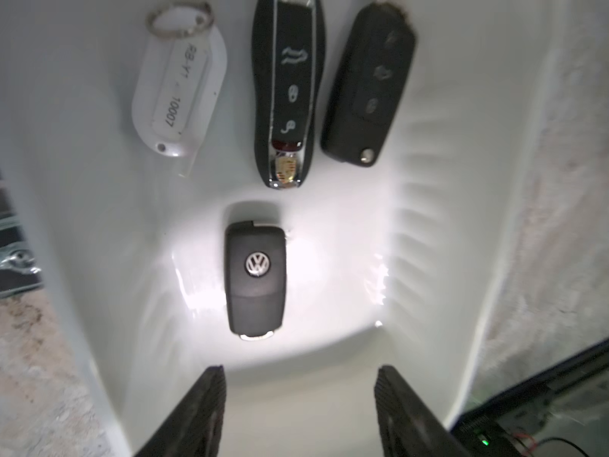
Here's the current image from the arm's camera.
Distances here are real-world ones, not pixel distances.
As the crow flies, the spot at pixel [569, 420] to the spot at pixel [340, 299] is 0.40 metres.
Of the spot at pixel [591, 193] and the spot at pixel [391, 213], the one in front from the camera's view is the spot at pixel [391, 213].
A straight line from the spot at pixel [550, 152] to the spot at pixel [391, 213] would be 0.14 metres long.
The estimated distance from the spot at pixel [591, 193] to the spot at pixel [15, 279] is 0.39 metres.
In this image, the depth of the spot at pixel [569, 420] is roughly 0.34 metres.
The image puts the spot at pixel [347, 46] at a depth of 0.13 metres.
